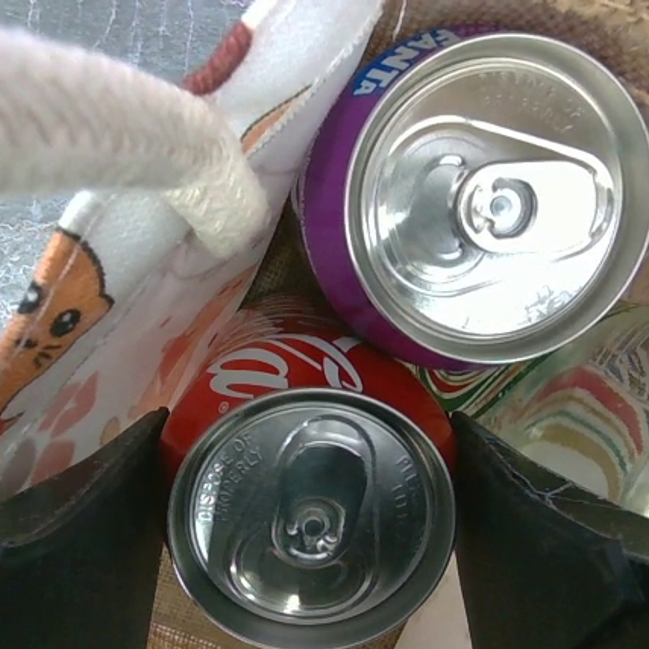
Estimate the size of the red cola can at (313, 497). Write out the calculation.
Real span ≈ 6.1 cm
Endpoints: (181, 398), (434, 587)
Span in pixels = sqrt((434 - 181)^2 + (587 - 398)^2) = 316 px
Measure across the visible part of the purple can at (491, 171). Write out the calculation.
Real span ≈ 5.7 cm
Endpoints: (399, 358), (557, 41)
Span in pixels = sqrt((557 - 399)^2 + (358 - 41)^2) = 354 px
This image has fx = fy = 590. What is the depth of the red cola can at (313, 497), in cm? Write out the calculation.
Distance from the camera = focal length * real span / span in pixels = 590 * 6.1 / 316 = 11.4 cm
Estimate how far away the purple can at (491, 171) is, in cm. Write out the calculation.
Distance from the camera = focal length * real span / span in pixels = 590 * 5.7 / 354 = 9.5 cm
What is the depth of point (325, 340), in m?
0.120
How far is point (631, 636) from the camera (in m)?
0.060
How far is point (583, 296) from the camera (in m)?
0.105
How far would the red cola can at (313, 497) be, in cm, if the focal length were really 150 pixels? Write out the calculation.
Distance from the camera = focal length * real span / span in pixels = 150 * 6.1 / 316 = 2.9 cm
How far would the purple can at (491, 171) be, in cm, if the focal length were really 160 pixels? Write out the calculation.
Distance from the camera = focal length * real span / span in pixels = 160 * 5.7 / 354 = 2.6 cm
